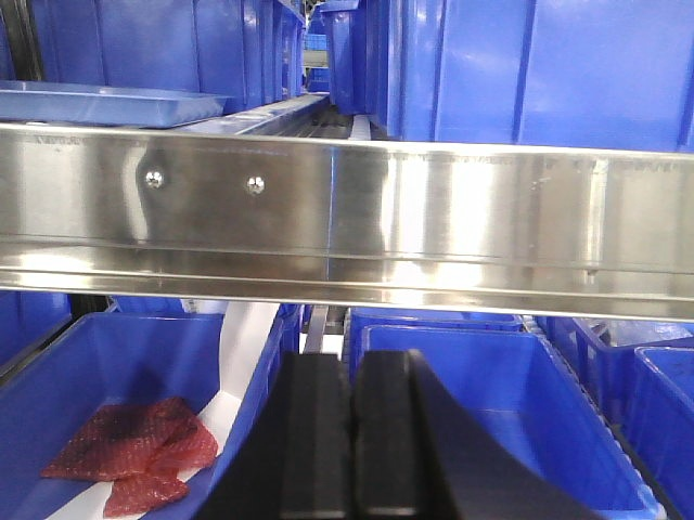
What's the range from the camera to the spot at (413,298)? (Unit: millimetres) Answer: roughly 329 mm
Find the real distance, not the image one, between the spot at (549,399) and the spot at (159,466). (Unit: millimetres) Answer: roughly 604 mm
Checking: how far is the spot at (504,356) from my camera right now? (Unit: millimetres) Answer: roughly 939 mm
